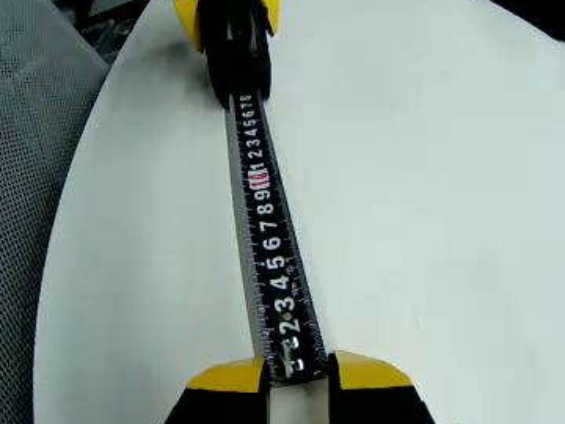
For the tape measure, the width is 0.024 m.
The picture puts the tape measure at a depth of 0.133 m.
